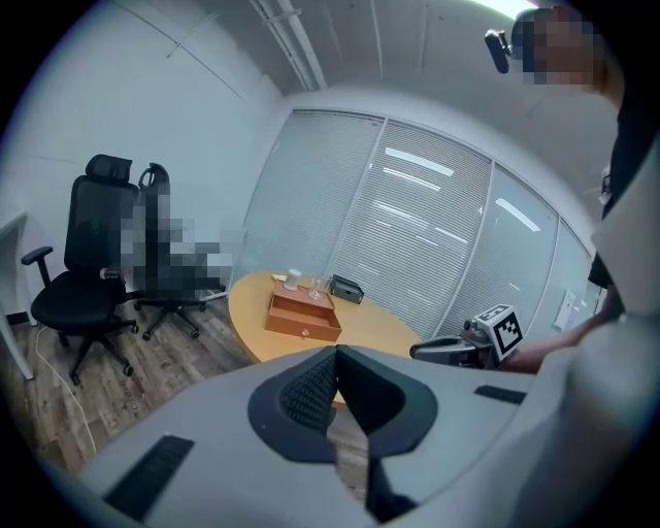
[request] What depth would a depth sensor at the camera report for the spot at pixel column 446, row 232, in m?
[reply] 1.09
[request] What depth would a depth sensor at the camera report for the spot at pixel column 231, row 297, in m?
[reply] 0.50
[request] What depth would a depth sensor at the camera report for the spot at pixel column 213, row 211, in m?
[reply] 1.33
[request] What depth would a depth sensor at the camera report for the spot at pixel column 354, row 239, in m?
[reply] 1.29
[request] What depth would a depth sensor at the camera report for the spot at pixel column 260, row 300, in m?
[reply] 0.57
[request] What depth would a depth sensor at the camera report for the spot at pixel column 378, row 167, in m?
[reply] 1.20
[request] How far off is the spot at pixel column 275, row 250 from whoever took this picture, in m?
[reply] 1.50
